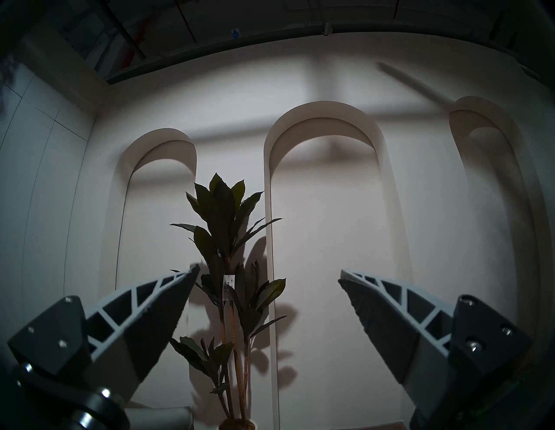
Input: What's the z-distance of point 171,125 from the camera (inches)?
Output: Approximately 64.4 in.
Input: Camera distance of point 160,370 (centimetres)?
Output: Roughly 131.4 cm from the viewpoint.
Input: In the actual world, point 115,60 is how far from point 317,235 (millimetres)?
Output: Just about 3915 mm.
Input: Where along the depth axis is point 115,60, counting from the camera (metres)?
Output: 2.631 m, roughly.
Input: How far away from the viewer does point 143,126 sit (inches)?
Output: Roughly 67.0 in from the viewpoint.
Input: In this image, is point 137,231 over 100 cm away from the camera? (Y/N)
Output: Y.
